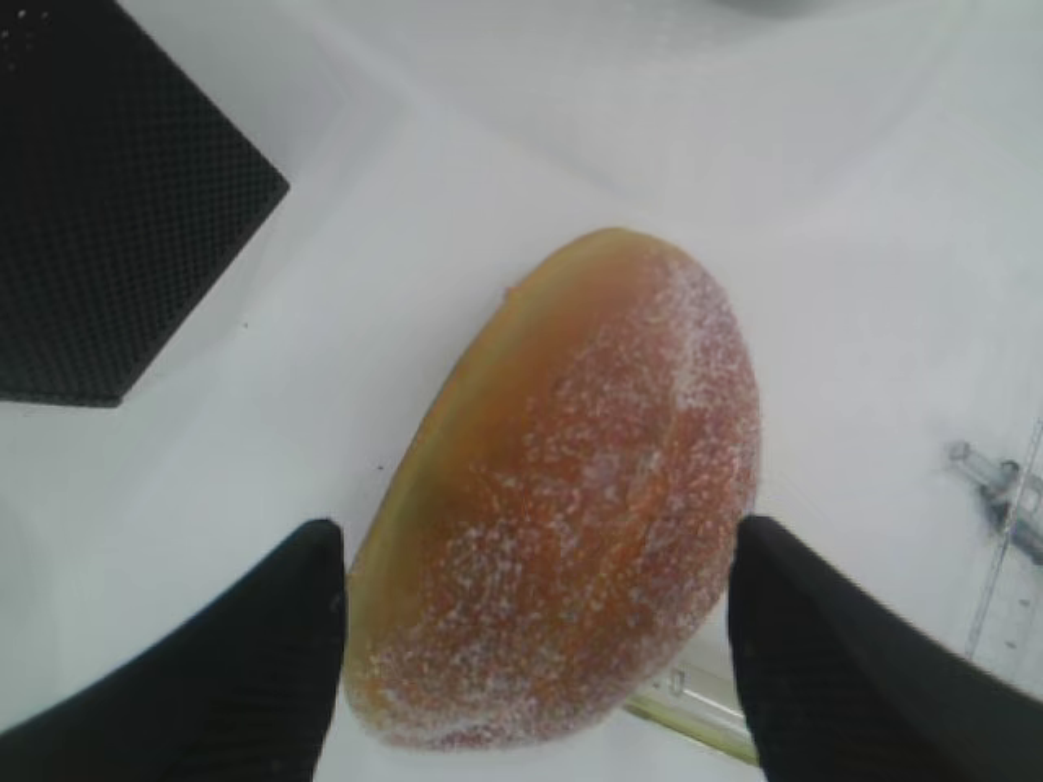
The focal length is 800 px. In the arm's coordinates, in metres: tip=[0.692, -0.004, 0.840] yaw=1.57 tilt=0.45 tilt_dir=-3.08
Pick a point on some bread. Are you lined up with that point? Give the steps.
Bread: pixel (571, 507)
Where the gripper would land: (539, 560)
Gap right in the image ≈ 0.006 m
Gap up in the image ≈ 0.009 m
Image right, in the arm's axes = (cos(yaw), sin(yaw)) = (cos(1.57), sin(1.57)) = (0.001, 1.000)
Image up, in the arm's axes = (-sin(yaw), cos(yaw)) = (-1.000, 0.001)
Move = gap right * image right + gap up * image up = 0.006 * (0.001, 1.000) + 0.009 * (-1.000, 0.001) = (-0.009, 0.006) m
Target = tip + move = (0.692, -0.004) + (-0.009, 0.006) = (0.683, 0.002) m
Length of the move = sqrt((-0.009)^2 + 0.006^2) = 0.011 m
Lined up (within 0.02 m)? 0.011 < 0.02, so yes
